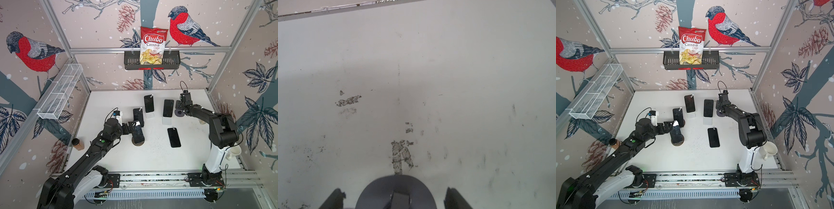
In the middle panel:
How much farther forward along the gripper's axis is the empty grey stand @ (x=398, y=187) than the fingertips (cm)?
5.1 centimetres.
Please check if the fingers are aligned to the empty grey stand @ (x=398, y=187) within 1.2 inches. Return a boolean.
False
